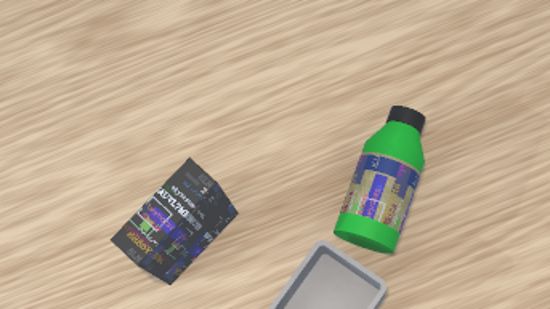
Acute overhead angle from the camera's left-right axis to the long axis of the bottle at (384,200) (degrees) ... 70°
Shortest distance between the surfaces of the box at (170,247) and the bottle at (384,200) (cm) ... 8.2 centimeters
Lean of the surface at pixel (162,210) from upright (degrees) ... 90°
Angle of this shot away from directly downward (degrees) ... 18°
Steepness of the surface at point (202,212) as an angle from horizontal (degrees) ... 90°
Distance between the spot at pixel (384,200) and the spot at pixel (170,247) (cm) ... 16.4 centimeters
